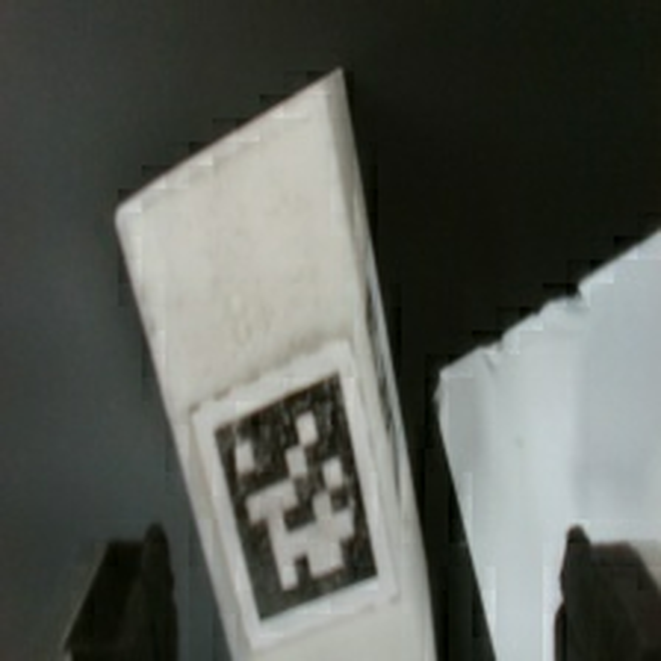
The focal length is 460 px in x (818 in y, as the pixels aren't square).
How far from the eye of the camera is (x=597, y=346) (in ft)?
0.30

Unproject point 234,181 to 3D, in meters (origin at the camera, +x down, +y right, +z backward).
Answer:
(-0.011, -0.013, -0.061)

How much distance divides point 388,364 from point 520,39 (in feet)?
0.13

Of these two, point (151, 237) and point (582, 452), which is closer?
point (151, 237)

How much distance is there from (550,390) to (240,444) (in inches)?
2.49

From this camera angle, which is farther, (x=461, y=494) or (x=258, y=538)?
(x=461, y=494)

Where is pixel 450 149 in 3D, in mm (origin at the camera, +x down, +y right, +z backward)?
(-19, 22, -88)

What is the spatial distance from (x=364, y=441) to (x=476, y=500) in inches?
1.74

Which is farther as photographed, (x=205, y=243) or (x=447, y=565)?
(x=447, y=565)

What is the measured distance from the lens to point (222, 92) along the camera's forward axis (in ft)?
0.29

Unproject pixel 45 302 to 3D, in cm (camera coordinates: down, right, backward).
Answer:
(-0.3, -6.3, -10.1)

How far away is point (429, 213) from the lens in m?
0.09

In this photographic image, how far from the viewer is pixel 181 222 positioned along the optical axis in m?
0.06

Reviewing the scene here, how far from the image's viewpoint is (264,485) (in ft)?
0.23

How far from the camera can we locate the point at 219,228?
2.46 inches

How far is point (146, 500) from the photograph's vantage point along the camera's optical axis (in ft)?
0.36

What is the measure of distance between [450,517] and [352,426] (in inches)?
1.78

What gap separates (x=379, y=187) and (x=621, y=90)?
0.04 m

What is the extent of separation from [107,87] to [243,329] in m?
0.05

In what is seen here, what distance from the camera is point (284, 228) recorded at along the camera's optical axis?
0.06m

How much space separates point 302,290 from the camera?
6.3 cm
